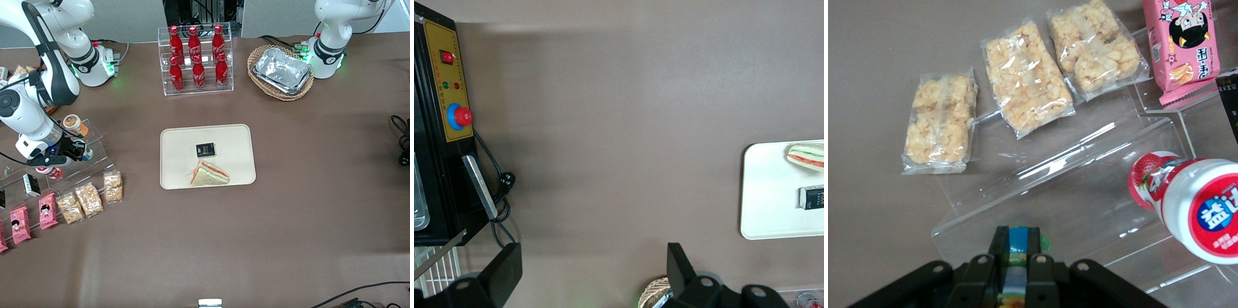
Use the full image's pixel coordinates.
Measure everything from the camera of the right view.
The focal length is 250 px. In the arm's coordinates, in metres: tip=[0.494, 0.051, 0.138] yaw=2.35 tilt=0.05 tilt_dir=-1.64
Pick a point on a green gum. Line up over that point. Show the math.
Green gum: pixel (1018, 258)
Where the gripper would land: (1020, 239)
Error right in the picture ≈ 0.001 m
Error up in the picture ≈ 0.000 m
Picture right, in the arm's axes = (cos(yaw), sin(yaw)) = (cos(2.35), sin(2.35)) = (-0.703, 0.711)
Picture up, in the arm's axes = (-sin(yaw), cos(yaw)) = (-0.711, -0.703)
Move = error right * picture right + error up * picture up = 0.001 * (-0.703, 0.711) + 0.000 * (-0.711, -0.703) = (-0.001, 0.001) m
New position = tip + move = (0.494, 0.051) + (-0.001, 0.001) = (0.493, 0.052) m
Length of the move = sqrt((-0.001)^2 + 0.001^2) = 0.001 m
Lined up to begin with (within 0.02 m)? 0.001 < 0.02, so yes
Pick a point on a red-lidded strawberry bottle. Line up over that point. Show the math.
Red-lidded strawberry bottle: pixel (1199, 212)
Where the gripper would land: (1020, 239)
Error right in the picture ≈ 0.096 m
Error up in the picture ≈ 0.025 m
Picture right, in the arm's axes = (cos(yaw), sin(yaw)) = (cos(2.35), sin(2.35)) = (-0.703, 0.711)
Picture up, in the arm's axes = (-sin(yaw), cos(yaw)) = (-0.711, -0.703)
Move = error right * picture right + error up * picture up = 0.096 * (-0.703, 0.711) + 0.025 * (-0.711, -0.703) = (-0.085, 0.051) m
New position = tip + move = (0.494, 0.051) + (-0.085, 0.051) = (0.409, 0.102) m
Length of the move = sqrt((-0.085)^2 + 0.051^2) = 0.099 m
Lined up to begin with (within 0.02 m)? 0.099 >= 0.02, so no
